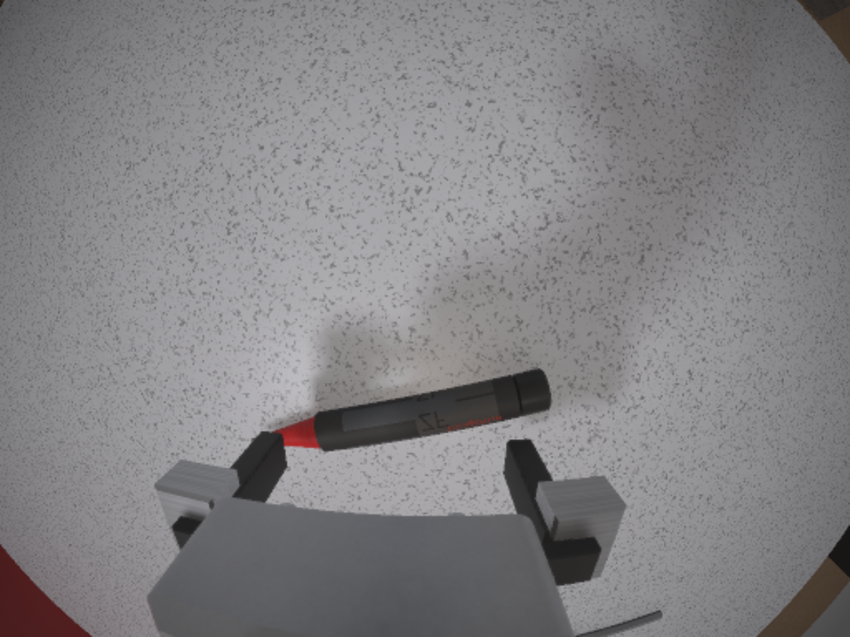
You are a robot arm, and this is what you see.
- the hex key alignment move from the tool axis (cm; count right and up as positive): [+14.5, -16.4]
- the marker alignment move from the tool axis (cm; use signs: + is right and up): [+1.1, +1.2]
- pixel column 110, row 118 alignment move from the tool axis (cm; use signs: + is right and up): [-15.7, +15.2]
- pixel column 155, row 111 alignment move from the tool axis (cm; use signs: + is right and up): [-12.0, +14.5]
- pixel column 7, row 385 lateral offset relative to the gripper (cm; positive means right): -32.5
